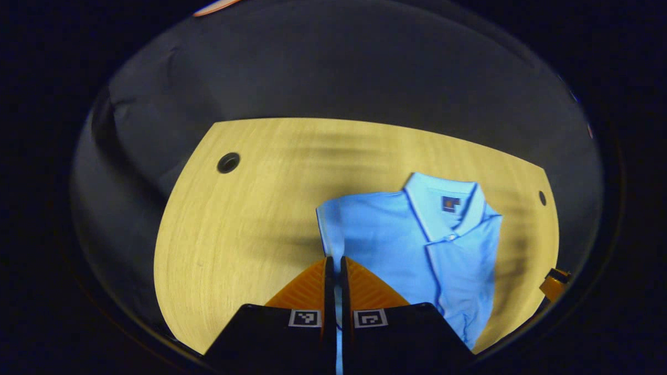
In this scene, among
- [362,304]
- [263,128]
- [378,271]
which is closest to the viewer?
[362,304]

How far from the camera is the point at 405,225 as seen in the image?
24.3 cm

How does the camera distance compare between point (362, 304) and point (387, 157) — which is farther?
point (387, 157)

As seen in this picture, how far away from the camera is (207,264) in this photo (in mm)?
219

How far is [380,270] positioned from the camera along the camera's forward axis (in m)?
0.207

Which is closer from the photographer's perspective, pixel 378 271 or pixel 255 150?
pixel 378 271

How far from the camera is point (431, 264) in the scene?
0.211 m

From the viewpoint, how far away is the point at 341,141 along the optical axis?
0.330 meters

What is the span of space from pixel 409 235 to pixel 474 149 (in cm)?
30.4

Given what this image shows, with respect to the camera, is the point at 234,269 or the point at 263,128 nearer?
the point at 234,269

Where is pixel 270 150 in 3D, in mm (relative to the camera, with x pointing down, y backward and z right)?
(-83, -326, -124)

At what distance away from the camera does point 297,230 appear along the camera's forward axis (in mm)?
250

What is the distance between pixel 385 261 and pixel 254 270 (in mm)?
194

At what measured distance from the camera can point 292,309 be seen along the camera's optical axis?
2.53 inches

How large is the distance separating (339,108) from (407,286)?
378 millimetres

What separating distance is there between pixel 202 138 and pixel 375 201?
48.3cm

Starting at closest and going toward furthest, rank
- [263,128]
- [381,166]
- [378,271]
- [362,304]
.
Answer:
[362,304] < [378,271] < [381,166] < [263,128]

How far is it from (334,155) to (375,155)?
0.248ft

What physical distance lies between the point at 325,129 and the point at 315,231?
231 mm

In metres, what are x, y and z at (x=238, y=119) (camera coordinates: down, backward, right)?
(-0.199, -0.374, -0.243)

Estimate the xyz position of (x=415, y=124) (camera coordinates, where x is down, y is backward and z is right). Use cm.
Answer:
(-15.6, -33.3, 17.8)

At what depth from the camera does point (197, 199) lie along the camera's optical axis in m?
0.279

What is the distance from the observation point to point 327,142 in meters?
0.330
